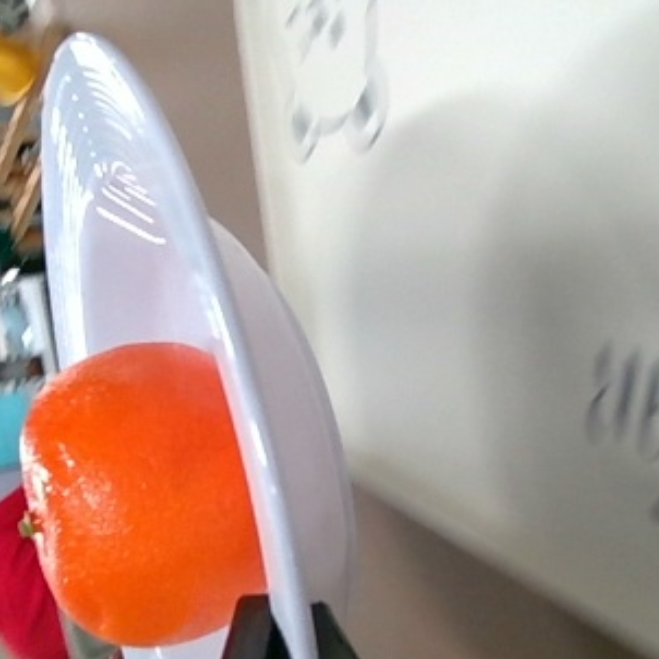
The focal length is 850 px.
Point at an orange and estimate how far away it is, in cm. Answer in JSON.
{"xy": [140, 516], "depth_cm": 18.1}
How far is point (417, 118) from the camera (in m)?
0.32
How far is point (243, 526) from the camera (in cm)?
18.7
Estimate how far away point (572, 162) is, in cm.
24.7
